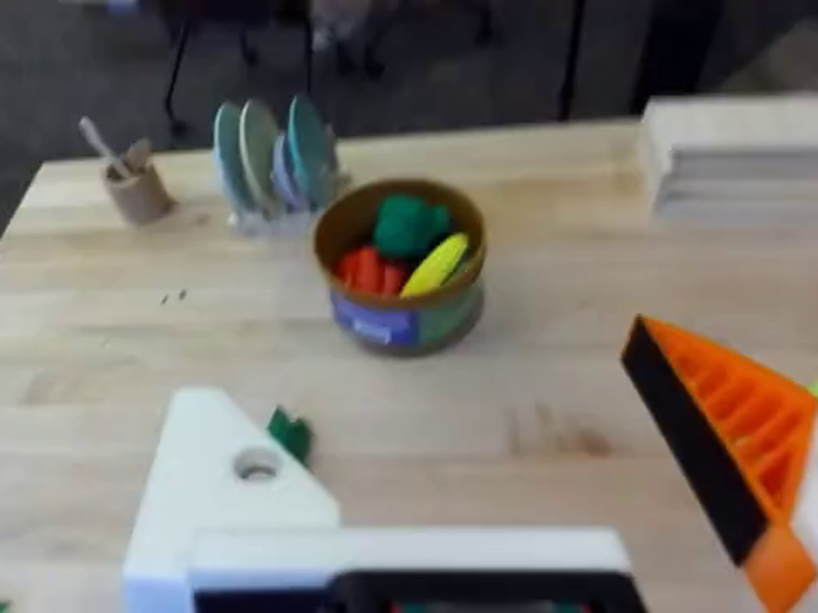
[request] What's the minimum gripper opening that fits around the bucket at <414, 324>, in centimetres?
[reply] Looks like 13 centimetres.
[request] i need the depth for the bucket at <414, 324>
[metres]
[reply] 0.48 metres.
